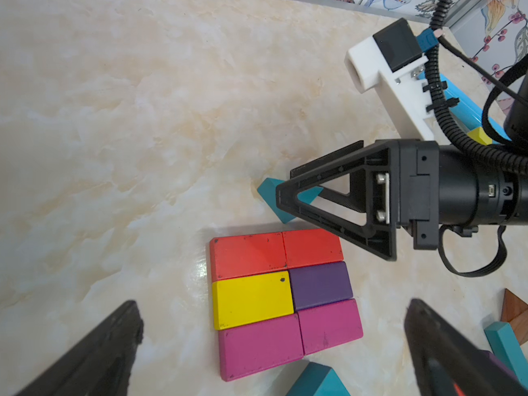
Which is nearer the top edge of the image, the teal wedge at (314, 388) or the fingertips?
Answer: the fingertips
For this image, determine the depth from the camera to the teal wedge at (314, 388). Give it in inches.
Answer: 7.3
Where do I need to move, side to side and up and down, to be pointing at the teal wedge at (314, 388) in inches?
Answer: 1.1 right / 4.9 down
